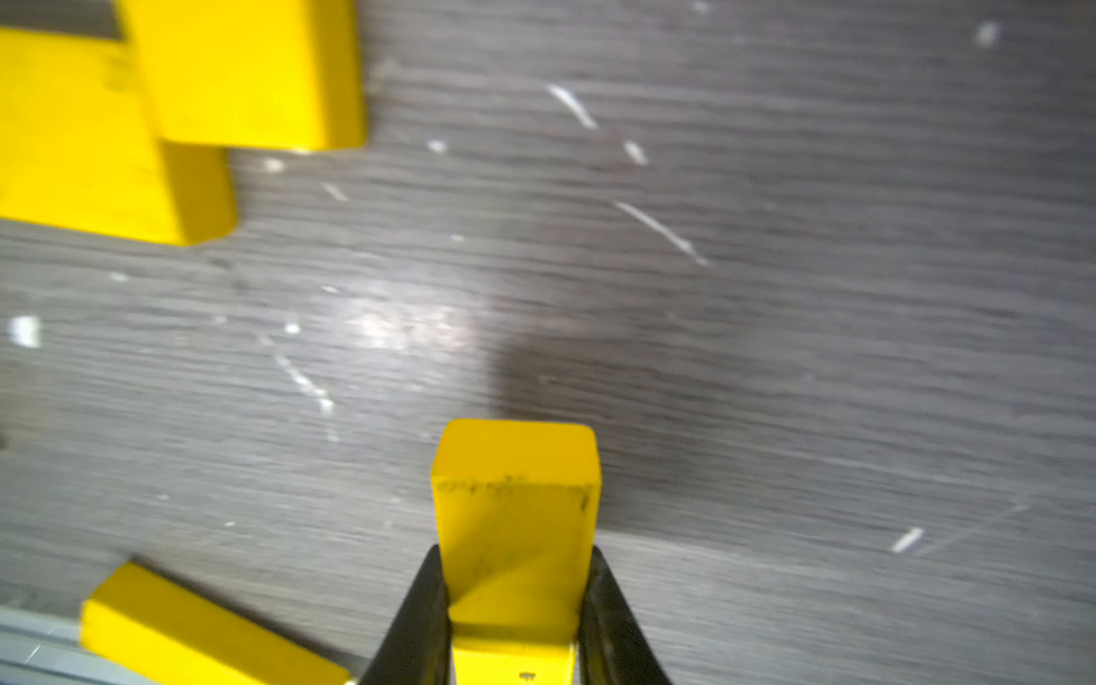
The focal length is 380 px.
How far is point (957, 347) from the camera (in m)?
0.073
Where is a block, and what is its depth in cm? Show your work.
Pixel: (89, 172)
Edges: (105, 234), (126, 48)
Span in the image = √((126 − 105)² + (234 − 48)²) = 187 px
Actual span ≈ 3.1 cm
Depth = focal length × actual span / span in the image = 380 × 3.1 / 187 = 6.3 cm
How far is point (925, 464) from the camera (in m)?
0.084
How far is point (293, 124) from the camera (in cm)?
6.1
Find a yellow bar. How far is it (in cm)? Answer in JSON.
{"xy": [249, 67], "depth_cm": 5.8}
